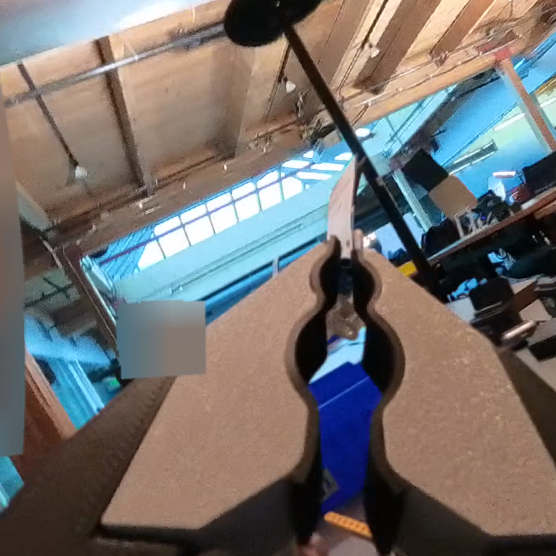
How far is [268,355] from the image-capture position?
0.305 feet

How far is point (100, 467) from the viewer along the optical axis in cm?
7.5

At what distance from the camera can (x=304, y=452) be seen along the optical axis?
0.240 ft

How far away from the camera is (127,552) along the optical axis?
0.210ft

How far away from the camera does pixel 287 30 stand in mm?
1896
